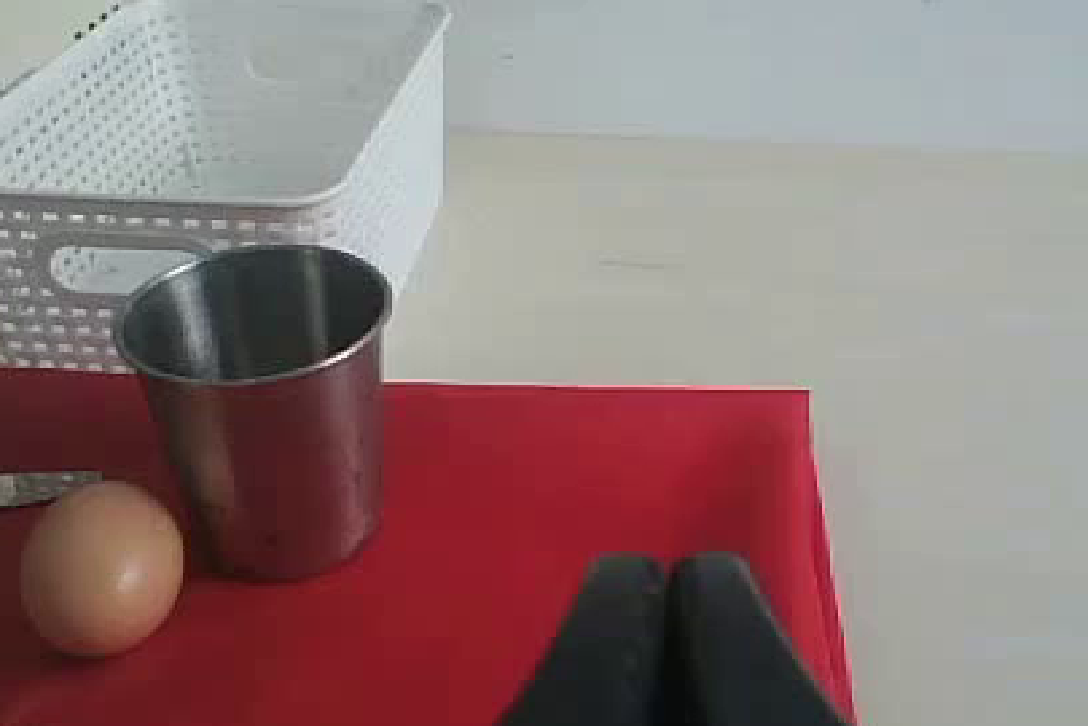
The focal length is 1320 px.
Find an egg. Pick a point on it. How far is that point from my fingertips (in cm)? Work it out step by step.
Where the fingertips would meet: at (652, 635), depth ≈ 12.0 cm
Egg: at (106, 563), depth ≈ 36.0 cm
Ahead = object depth - fingertip depth = 36.0 - 12.0 = 24.0 cm
Right of the fingertips ≈ -14.9 cm
Down from the fingertips ≈ 4.4 cm
Total distance = √(ahead² + right² + down²) = √(24.0² + (-14.9)² + 4.4²) = 28.6 cm
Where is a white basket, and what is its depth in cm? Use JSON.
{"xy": [213, 122], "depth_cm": 64.3}
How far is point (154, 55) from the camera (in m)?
0.612
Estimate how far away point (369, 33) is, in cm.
62.1
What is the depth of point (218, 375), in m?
0.421
